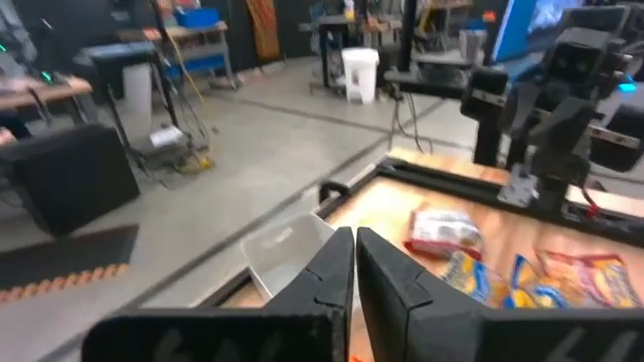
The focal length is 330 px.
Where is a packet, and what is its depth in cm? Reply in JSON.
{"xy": [444, 231], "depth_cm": 57.0}
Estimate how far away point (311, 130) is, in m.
3.87
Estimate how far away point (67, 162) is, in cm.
210.3
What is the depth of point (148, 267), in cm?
187.1
